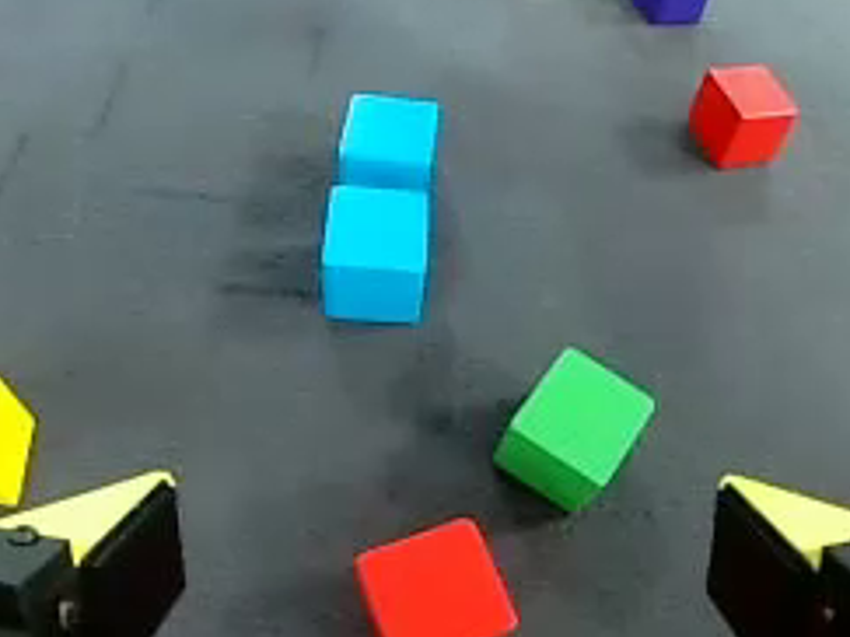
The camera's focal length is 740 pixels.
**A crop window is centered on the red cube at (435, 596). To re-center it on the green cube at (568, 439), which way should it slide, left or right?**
right

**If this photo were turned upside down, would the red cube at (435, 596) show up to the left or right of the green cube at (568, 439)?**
right

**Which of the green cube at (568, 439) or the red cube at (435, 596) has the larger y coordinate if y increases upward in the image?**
the green cube

